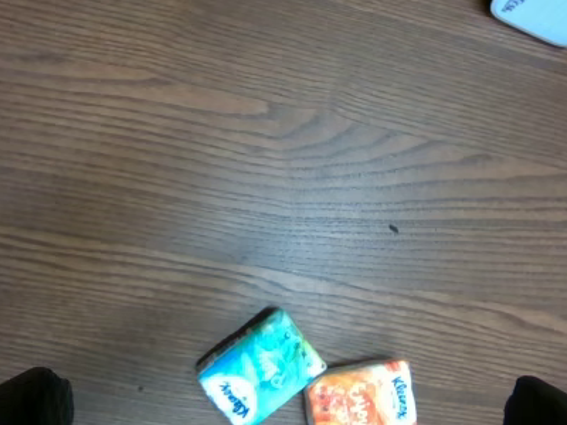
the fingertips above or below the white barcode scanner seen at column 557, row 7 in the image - below
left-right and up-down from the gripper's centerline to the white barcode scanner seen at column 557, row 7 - 20.6 centimetres to the right; 7.4 centimetres up
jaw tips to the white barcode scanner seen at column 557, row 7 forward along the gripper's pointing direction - 31.3 centimetres
